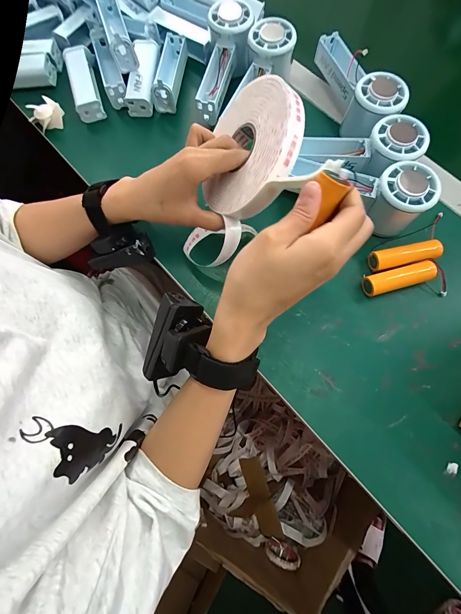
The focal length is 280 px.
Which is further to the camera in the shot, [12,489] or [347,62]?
[347,62]

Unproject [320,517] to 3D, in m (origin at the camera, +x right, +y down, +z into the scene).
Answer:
(0.223, 0.524, 0.701)

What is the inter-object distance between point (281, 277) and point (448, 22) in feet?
2.636

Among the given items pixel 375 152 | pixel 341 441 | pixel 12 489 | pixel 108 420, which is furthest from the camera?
pixel 375 152

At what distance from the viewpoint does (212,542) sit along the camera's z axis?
23.73 inches

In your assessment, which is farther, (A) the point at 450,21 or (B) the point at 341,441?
(A) the point at 450,21

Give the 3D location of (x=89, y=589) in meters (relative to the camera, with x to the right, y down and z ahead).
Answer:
(-0.077, 0.154, 0.153)

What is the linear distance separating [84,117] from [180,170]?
0.239 m

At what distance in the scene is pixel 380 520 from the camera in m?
0.857

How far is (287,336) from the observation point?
0.987 ft

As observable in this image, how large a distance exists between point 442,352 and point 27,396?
14.65 inches

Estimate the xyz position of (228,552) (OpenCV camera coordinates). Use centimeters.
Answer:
(-0.5, 52.4, 60.0)

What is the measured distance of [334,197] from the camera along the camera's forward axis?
0.191 meters

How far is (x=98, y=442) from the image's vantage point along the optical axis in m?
0.209

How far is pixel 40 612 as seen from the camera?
0.134 meters

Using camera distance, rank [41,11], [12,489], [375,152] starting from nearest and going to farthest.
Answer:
[12,489] → [375,152] → [41,11]

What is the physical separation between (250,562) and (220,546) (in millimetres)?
76

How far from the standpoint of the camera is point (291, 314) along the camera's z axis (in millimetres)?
307

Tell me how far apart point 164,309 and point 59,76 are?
1.406ft

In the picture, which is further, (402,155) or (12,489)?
(402,155)

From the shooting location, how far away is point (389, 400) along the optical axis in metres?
0.281

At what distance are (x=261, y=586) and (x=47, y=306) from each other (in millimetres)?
682

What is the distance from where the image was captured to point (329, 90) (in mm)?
393
